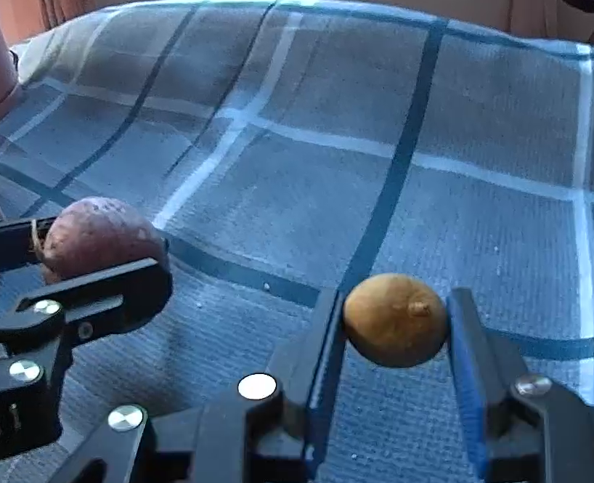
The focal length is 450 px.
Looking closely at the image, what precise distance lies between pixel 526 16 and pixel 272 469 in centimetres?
242.8

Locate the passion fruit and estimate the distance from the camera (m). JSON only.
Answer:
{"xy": [104, 237], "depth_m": 0.140}

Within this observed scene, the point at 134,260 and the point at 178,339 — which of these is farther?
the point at 178,339

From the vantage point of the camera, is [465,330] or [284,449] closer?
[284,449]

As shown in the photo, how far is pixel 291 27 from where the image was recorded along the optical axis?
296 millimetres

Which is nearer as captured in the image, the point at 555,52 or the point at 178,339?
the point at 178,339

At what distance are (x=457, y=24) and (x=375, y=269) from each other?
191 millimetres

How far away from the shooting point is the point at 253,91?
29.2 centimetres

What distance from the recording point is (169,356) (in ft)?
0.568

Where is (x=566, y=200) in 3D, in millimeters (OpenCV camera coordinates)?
(144, -20, 207)

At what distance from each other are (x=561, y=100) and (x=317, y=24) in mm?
175

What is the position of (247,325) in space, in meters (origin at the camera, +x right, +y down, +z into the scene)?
(-0.021, 0.034, 0.182)

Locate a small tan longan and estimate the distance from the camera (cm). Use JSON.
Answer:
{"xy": [396, 328], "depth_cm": 10.4}

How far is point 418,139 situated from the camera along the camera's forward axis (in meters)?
0.246

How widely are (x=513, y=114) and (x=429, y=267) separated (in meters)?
0.118

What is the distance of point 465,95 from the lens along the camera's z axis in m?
0.245

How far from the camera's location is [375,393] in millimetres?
153

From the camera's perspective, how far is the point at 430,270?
0.625 ft

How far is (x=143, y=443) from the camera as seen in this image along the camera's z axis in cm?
6.9
